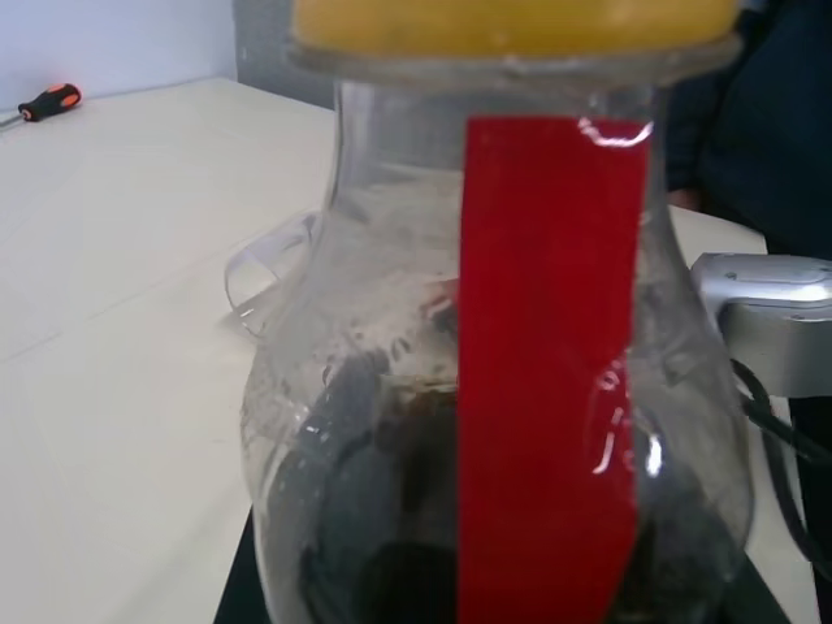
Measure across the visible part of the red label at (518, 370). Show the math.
Actual size ≈ 2.2 cm
Edge pixels: (460, 369), (624, 374)
Apparent size = √((624 − 460)² + (374 − 369)²) = 164 px
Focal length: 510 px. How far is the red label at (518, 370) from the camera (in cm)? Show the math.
Depth = focal length × actual size / apparent size = 510 × 2.2 / 164 = 6.8 cm
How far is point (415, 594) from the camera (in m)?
0.066
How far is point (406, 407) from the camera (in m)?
0.077
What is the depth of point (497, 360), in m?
0.069
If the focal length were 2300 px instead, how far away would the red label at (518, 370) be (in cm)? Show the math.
Depth = focal length × actual size / apparent size = 2300 × 2.2 / 164 = 30.9 cm
